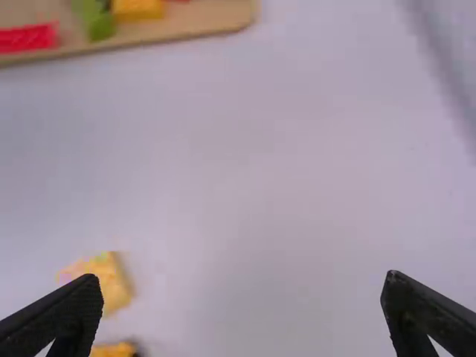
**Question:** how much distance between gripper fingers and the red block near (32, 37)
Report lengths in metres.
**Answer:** 0.381 m

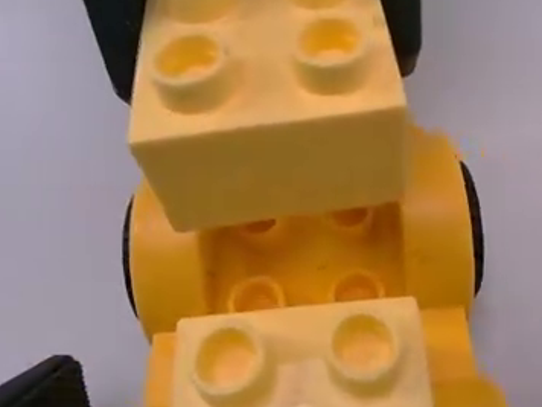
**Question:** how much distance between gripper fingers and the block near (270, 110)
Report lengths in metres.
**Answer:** 0.048 m

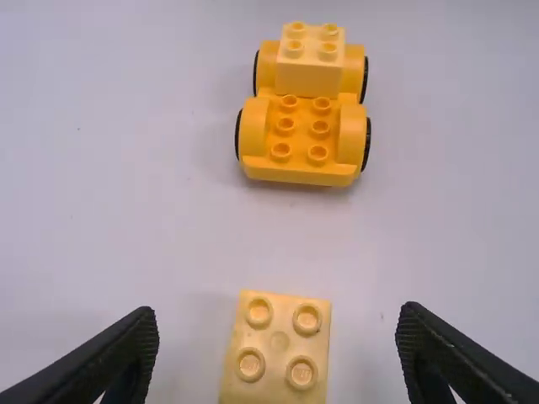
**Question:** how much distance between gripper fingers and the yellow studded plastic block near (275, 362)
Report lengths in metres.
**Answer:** 0.017 m

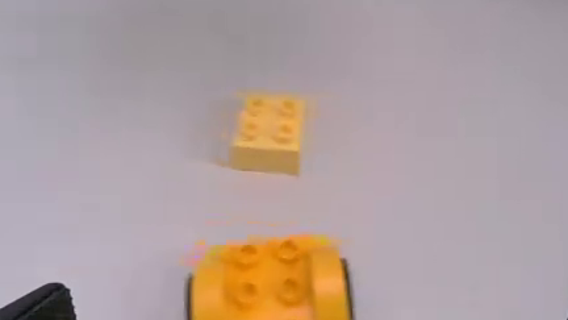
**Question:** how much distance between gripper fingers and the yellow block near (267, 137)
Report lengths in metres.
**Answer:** 0.159 m

